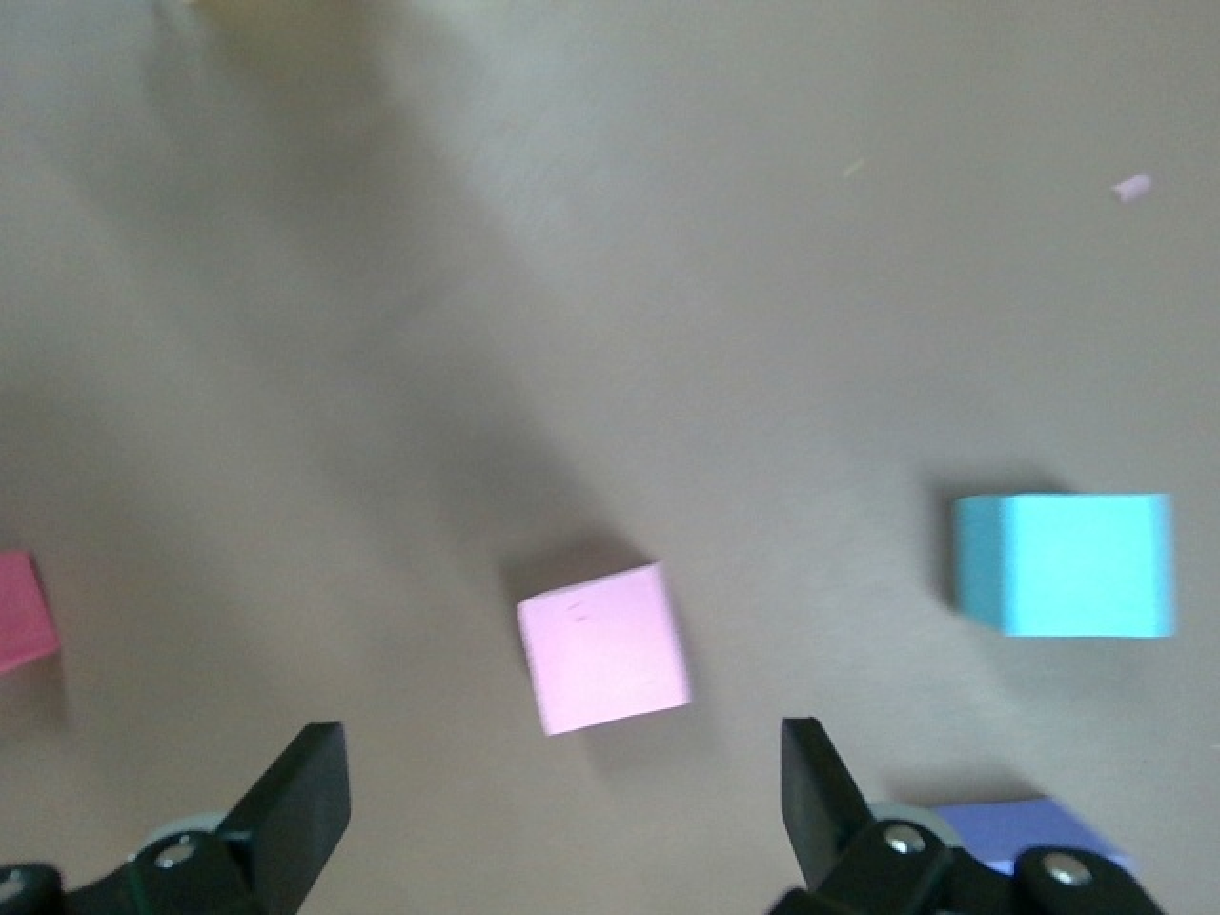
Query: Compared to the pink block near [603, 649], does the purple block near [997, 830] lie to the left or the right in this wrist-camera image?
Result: Right.
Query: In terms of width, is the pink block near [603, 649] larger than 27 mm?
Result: Yes.
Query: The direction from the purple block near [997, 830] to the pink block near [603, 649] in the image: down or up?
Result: Up.
